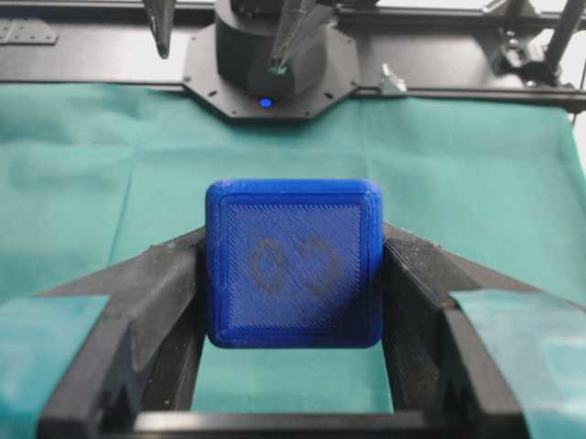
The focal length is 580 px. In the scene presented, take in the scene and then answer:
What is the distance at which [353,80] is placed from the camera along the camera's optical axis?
66.1 cm

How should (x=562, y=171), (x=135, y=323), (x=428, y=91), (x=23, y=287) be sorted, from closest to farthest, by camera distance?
(x=135, y=323) < (x=23, y=287) < (x=562, y=171) < (x=428, y=91)

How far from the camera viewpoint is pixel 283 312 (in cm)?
13.9

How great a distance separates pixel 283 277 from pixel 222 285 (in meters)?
0.01

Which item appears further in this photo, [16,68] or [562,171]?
[16,68]

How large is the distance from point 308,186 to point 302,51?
19.60 inches

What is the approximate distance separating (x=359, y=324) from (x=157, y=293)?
2.05 inches

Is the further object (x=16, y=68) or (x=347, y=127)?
(x=16, y=68)

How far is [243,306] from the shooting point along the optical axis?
5.46 inches

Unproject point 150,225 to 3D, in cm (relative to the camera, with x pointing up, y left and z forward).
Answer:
(-0.9, 12.5, 54.8)

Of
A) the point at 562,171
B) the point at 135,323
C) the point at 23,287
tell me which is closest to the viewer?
the point at 135,323

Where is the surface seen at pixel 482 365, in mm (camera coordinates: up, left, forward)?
(-23, -31, 89)

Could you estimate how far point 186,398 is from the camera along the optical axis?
0.14 metres

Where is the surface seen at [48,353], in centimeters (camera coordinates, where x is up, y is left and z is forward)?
(-2.1, 3.6, 8.9)

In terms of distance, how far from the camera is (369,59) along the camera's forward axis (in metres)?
0.72

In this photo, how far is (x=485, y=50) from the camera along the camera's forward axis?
74.5 centimetres

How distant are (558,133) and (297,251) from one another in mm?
594

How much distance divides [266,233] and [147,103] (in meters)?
0.55

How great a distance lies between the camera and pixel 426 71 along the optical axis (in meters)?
0.71

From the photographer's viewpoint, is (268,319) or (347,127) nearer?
(268,319)

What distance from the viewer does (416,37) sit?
76.0cm

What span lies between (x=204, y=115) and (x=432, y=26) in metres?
0.35

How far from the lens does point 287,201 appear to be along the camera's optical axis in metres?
0.14
